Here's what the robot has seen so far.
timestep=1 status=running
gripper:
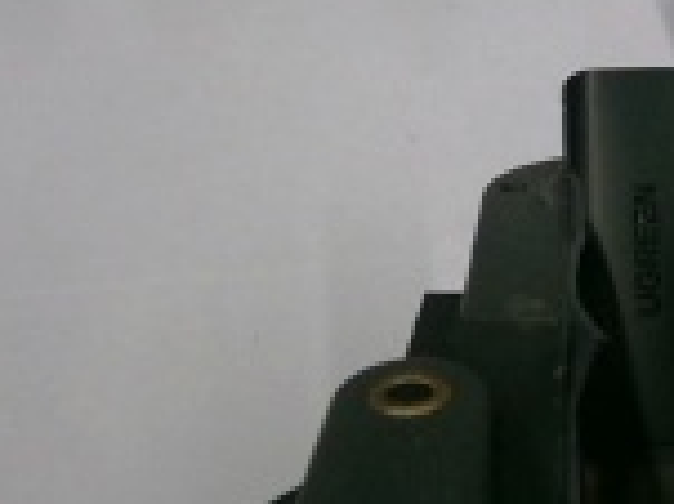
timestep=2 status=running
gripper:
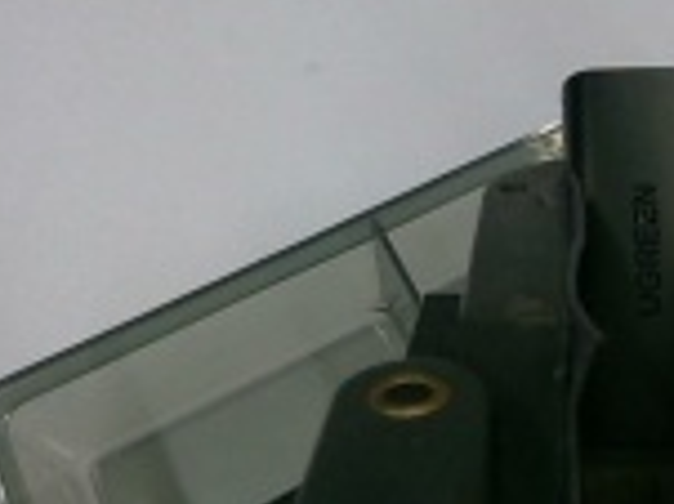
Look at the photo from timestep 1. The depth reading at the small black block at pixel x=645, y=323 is 3.4 inches.
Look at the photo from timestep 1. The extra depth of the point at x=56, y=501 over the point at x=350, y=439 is 4.1 inches.
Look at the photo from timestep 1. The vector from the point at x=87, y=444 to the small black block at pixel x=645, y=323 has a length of 4.6 inches.
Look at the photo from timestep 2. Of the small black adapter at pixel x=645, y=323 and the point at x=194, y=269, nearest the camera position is the small black adapter at pixel x=645, y=323.
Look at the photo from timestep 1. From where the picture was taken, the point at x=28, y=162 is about 8.3 inches away.
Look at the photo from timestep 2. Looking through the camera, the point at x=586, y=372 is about 3.3 inches away.
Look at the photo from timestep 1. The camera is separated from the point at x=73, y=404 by 7.1 inches.
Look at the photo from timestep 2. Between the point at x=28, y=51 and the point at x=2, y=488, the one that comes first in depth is the point at x=2, y=488.
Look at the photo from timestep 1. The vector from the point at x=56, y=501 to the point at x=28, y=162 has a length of 2.8 inches.
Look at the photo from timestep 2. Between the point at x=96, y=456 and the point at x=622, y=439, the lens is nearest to the point at x=622, y=439.
